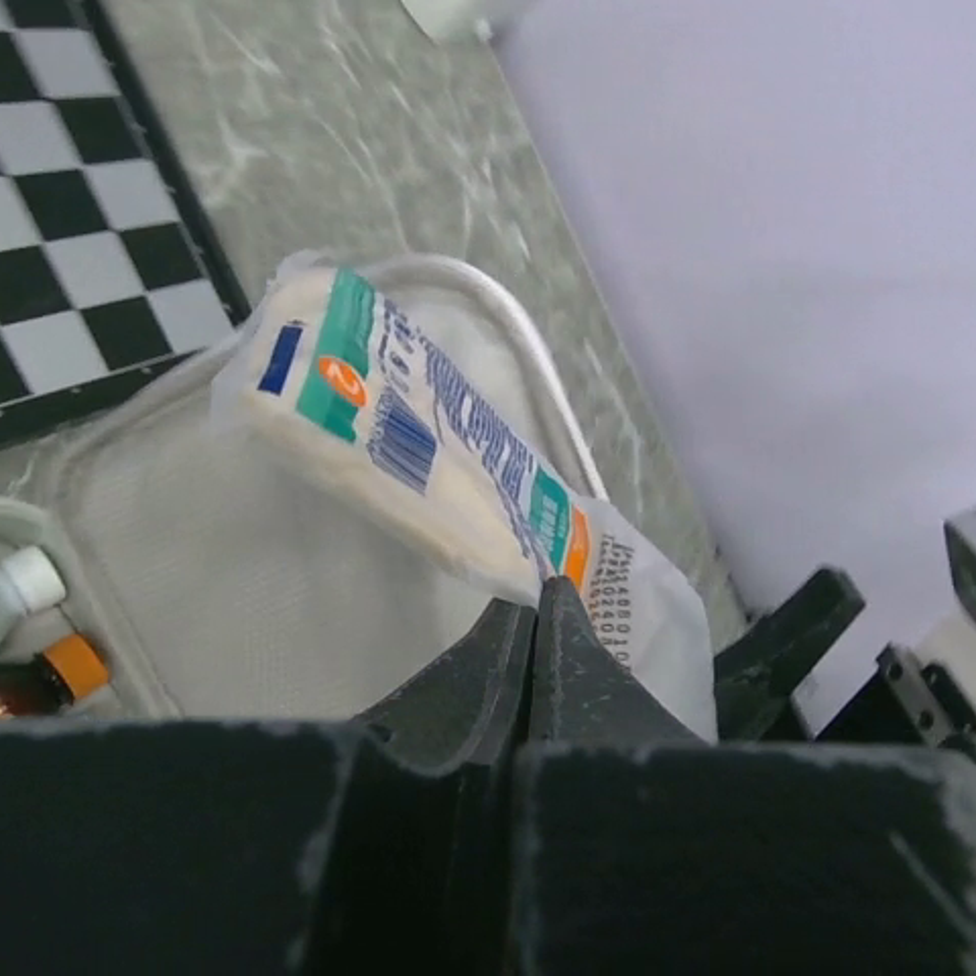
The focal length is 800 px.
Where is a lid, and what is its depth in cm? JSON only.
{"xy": [72, 655], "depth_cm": 36.0}
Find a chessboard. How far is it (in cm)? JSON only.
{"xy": [80, 275], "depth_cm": 40.6}
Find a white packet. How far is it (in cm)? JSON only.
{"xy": [364, 407], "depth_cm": 14.3}
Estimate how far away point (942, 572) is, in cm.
64.1
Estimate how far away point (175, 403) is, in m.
0.287
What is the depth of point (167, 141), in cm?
44.5
